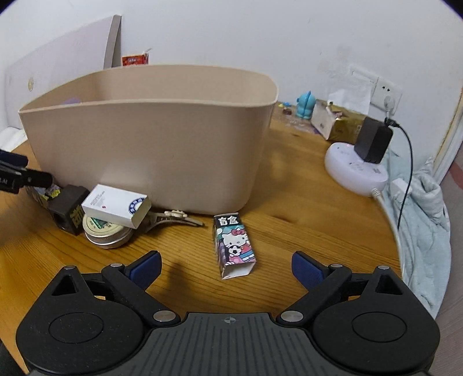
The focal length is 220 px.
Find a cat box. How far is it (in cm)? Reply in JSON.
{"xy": [233, 246], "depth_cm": 16.7}
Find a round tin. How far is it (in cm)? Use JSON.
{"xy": [108, 233], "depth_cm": 16.3}
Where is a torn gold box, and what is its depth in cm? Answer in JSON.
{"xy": [337, 123], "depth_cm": 37.6}
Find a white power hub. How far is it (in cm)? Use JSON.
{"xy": [357, 169], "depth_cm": 27.5}
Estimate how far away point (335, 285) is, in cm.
7.5
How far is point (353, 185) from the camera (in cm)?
27.7
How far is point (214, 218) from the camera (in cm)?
18.6
